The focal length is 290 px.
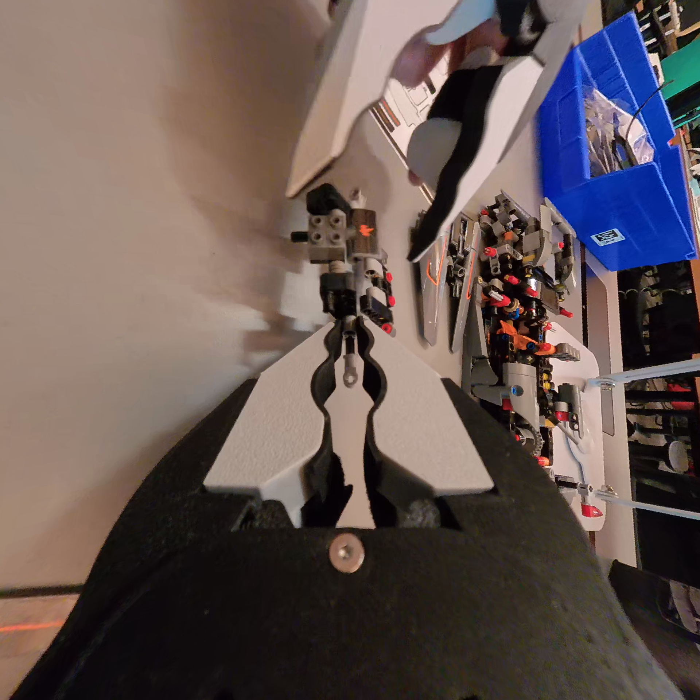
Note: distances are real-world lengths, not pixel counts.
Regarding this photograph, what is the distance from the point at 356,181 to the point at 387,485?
197 millimetres

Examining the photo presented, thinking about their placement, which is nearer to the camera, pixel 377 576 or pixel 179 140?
pixel 377 576

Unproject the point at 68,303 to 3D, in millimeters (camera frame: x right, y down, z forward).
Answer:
(-105, -17, 109)

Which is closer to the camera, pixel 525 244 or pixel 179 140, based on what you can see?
pixel 179 140

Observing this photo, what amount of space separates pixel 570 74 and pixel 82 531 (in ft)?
2.04

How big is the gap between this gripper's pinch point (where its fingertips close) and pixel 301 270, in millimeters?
45

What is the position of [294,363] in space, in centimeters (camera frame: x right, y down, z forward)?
(-1.9, 0.5, 10.1)

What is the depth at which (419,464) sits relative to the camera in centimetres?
6.8

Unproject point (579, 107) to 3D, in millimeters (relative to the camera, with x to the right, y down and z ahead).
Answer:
(280, -296, 358)

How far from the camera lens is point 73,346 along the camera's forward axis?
109mm

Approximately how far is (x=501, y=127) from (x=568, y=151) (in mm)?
318

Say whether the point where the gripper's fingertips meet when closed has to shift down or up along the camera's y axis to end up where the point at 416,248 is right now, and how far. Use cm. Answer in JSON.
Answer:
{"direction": "up", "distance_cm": 4.8}

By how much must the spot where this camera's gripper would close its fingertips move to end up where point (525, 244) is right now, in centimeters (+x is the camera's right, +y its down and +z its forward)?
(14.8, -7.5, 9.7)

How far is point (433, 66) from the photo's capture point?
0.519ft

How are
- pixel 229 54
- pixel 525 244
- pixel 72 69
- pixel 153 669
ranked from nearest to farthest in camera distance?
1. pixel 153 669
2. pixel 72 69
3. pixel 229 54
4. pixel 525 244

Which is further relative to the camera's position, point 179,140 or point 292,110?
point 292,110

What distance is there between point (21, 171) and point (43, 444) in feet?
0.32

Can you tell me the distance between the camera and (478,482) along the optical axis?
6.5 centimetres

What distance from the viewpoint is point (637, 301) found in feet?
4.60

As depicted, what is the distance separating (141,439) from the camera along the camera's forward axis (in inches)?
4.60

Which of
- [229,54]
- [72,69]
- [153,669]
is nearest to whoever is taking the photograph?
[153,669]

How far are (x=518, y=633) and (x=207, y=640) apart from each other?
0.142 feet

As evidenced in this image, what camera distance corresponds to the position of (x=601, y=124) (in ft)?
1.23

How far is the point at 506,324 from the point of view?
26.2 cm

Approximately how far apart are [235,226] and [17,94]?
3.24 inches

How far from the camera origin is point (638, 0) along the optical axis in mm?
1483

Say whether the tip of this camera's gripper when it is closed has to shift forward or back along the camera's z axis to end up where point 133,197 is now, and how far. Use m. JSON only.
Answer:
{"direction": "back", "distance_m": 0.027}
